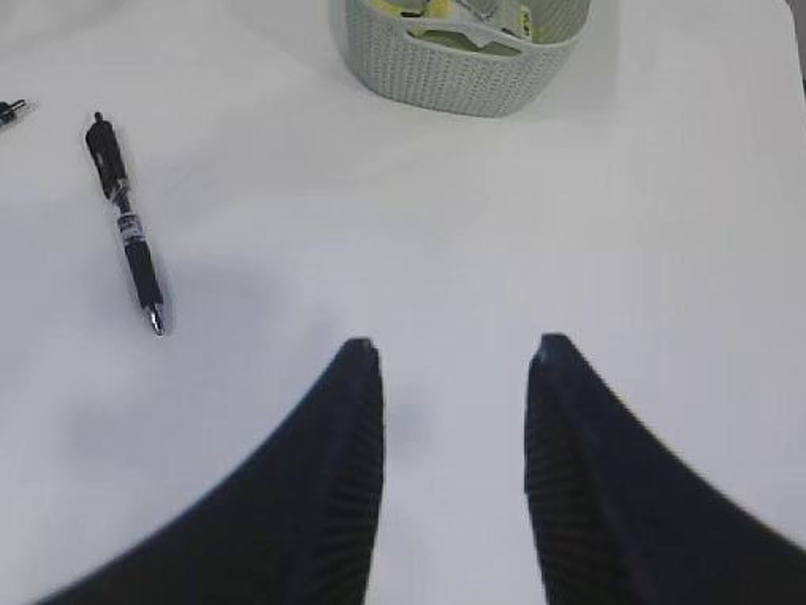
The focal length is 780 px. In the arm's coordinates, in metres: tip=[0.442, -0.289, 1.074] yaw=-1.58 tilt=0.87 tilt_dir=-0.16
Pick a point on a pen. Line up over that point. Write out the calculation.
Pen: pixel (102, 143)
Spot straight below the gripper: (338, 496)
Gap right in the picture ≈ -0.144 m
Gap up in the picture ≈ 0.195 m
Picture right, in the arm's axes = (cos(yaw), sin(yaw)) = (cos(-1.58), sin(-1.58)) = (-0.009, -1.000)
Picture up, in the arm's axes = (-sin(yaw), cos(yaw)) = (1.000, -0.009)
Move = gap right * picture right + gap up * picture up = -0.144 * (-0.009, -1.000) + 0.195 * (1.000, -0.009) = (0.196, 0.142) m
Goal = tip + move = (0.442, -0.289) + (0.196, 0.142) = (0.638, -0.147) m
Distance to move = sqrt(0.196^2 + 0.142^2) = 0.242 m
Lined up before moving (within 0.02 m)? 0.242 >= 0.02, so no
